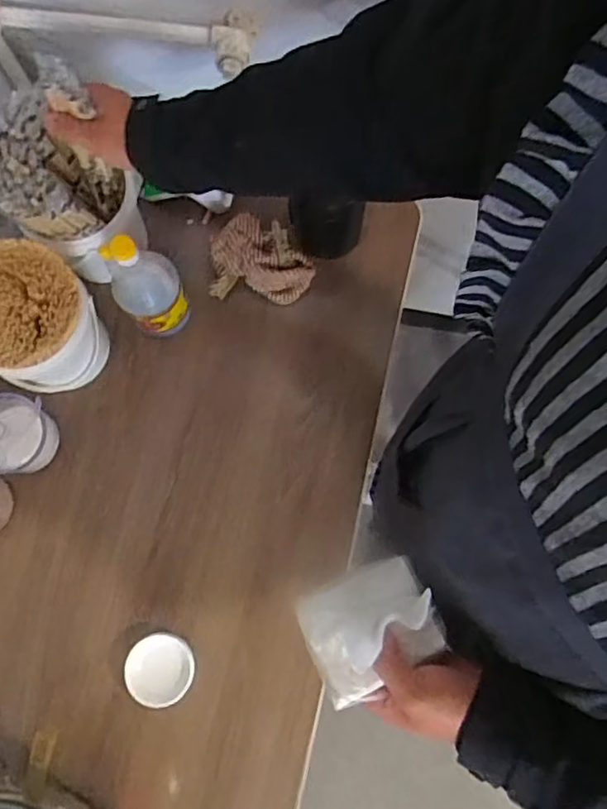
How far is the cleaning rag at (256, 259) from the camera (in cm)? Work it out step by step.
Opposite edges: (211, 262), (314, 263)
Actual span ≈ 15.4 cm
Span in the image = √((314 − 211)² + (263 − 262)²) = 103 px
Focal length ≈ 620 px
Depth = focal length × actual span / span in the image = 620 × 15.4 / 103 = 92.7 cm
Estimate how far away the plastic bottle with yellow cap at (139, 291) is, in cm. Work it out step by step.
Opposite edges: (124, 234), (161, 336)
Actual span ≈ 14.4 cm
Span in the image = √((161 − 124)² + (336 − 234)²) = 109 px
Depth = focal length × actual span / span in the image = 620 × 14.4 / 109 = 81.9 cm
